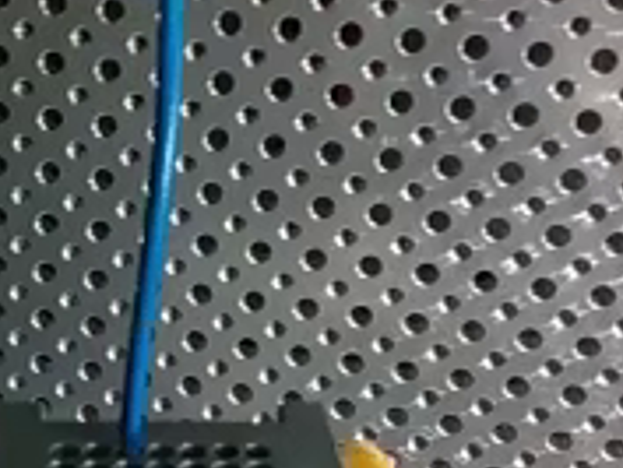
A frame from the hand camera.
**Question:** camera to the spot at pixel (466, 304) distance pls
a: 0.396 m b: 1.852 m c: 1.107 m d: 0.662 m
**Answer:** a: 0.396 m

**Question:** How far are the spot at pixel (466, 304) and the spot at pixel (12, 110) from each other?
a: 0.528 m b: 0.178 m c: 0.367 m d: 0.256 m
**Answer:** b: 0.178 m

**Question:** Please tell me the depth of the spot at pixel (466, 170) as seen from the camera.
a: 0.101 m b: 0.378 m c: 0.244 m d: 0.157 m
**Answer:** b: 0.378 m

**Question:** What depth would a depth sensor at the camera report for the spot at pixel (117, 117)?
a: 0.631 m b: 0.373 m
**Answer:** b: 0.373 m

**Question:** Compute the depth of the spot at pixel (195, 65) in camera coordinates.
a: 0.594 m b: 0.366 m c: 0.963 m d: 0.225 m
**Answer:** b: 0.366 m

**Question:** Please compute the straight-line distance between the spot at pixel (117, 117) and the spot at pixel (564, 121).
a: 0.035 m b: 0.073 m c: 0.150 m d: 0.017 m
**Answer:** c: 0.150 m

